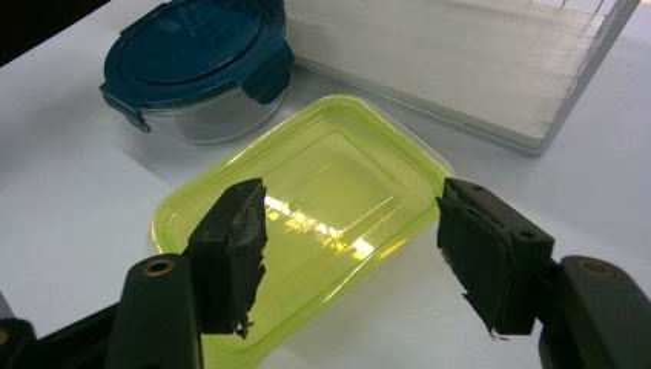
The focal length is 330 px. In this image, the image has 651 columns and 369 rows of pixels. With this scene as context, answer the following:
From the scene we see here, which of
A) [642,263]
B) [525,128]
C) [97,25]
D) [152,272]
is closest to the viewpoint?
[152,272]

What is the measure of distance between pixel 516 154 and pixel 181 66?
24.5 centimetres

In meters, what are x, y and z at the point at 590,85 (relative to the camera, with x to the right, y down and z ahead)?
(0.205, -0.076, 0.256)

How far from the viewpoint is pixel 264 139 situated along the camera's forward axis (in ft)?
0.686

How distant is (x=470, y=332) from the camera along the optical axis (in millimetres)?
180

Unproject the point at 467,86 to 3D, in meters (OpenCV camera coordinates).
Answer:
(0.109, -0.075, 0.255)

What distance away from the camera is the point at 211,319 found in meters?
0.073

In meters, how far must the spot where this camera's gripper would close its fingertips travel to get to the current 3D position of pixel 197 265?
0.056

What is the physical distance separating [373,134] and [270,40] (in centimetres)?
10.4

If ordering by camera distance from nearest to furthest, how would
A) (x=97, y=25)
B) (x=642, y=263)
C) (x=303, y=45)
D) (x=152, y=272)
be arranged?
1. (x=152, y=272)
2. (x=642, y=263)
3. (x=303, y=45)
4. (x=97, y=25)

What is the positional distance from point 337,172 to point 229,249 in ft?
0.586

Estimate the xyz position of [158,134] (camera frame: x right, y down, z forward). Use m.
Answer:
(-0.152, -0.045, 0.305)

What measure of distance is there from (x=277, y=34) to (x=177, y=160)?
135 millimetres

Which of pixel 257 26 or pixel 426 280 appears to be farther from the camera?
pixel 257 26

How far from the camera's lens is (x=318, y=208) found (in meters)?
0.235

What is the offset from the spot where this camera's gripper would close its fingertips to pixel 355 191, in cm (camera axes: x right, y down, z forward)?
(1.3, -0.1, 12.3)

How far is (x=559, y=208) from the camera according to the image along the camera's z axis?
0.685 ft

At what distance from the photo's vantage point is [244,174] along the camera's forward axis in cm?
20.3

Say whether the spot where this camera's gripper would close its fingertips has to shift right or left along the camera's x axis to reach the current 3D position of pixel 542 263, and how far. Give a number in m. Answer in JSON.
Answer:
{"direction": "right", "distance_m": 0.037}

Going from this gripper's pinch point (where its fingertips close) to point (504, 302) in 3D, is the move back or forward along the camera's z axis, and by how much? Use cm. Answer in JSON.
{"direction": "back", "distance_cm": 4.0}

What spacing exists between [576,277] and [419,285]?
0.141m

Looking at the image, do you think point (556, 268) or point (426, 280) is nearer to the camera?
point (556, 268)

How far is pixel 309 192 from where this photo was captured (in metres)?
0.241

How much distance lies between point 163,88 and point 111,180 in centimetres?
10.9

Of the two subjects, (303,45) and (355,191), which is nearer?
(355,191)

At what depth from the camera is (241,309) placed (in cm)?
7.6

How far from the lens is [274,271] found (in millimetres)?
215
